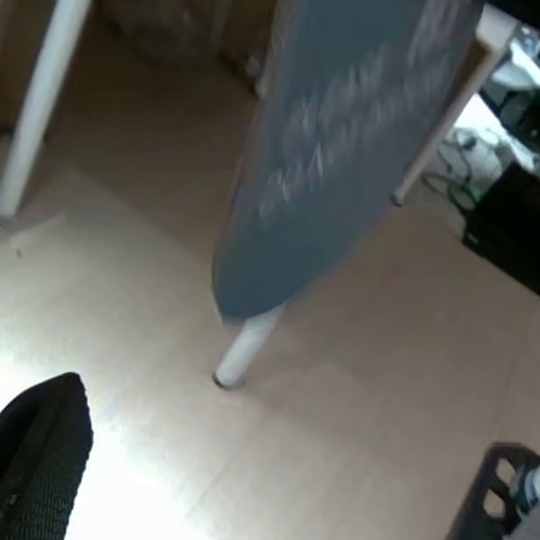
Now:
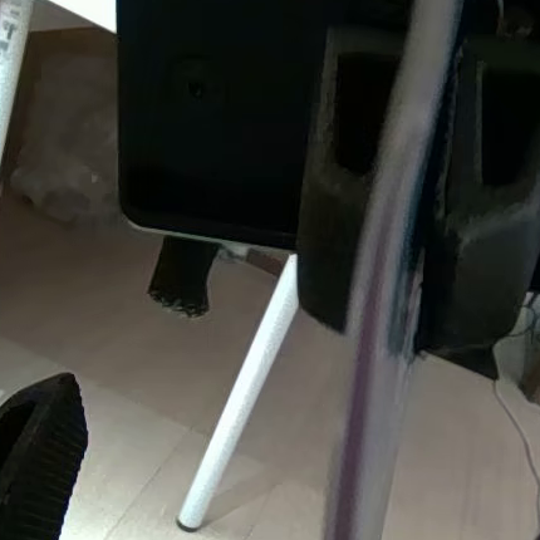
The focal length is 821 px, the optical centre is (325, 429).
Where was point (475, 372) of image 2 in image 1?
[532, 290]
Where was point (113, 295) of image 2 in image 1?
[185, 142]
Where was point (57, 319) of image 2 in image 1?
[127, 156]
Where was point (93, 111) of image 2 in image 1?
out of view
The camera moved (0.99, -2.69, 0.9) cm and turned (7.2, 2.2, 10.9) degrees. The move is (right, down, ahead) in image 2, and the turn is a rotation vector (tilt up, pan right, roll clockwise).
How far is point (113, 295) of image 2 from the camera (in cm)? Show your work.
Match in image 1: (185, 142)
Lens distortion: small
Corrected for the turn = (185, 142) rotated by (-7.2, -2.2, -10.9) degrees = (117, 284)
Parallax in y = 284 - 295 = -11 px
Pixels from centre = 284 - 429 = -145 px
Depth = (focal length * move down - pixels from centre * move ahead) / parallax = (821 * (-2.69) - (-145) * 0.9) / (-11) = (-2208.49 - (-130.5)) / (-11) = -2077.99 / (-11) = 188.9 cm
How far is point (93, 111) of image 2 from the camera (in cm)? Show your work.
Match in image 1: out of view, so can't triangulate
Depth: about 196.7 cm
